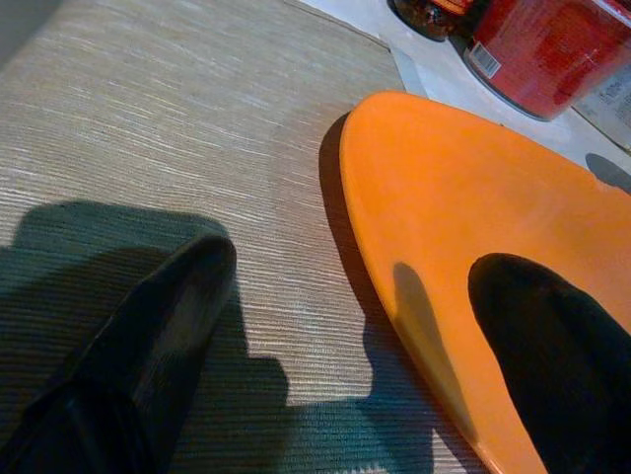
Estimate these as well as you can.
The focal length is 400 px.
1. From point (169, 48), how far is point (325, 138)? (in inches) Leave out the unit.
2.9
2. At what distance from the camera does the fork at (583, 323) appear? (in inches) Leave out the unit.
fork not found
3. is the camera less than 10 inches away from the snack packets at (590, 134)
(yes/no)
no snack packets in view
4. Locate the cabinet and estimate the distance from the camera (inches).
not visible
5. Ranking the orange plate at (463, 227) and point (560, 94) by distance from the camera, which comes out farther?
point (560, 94)
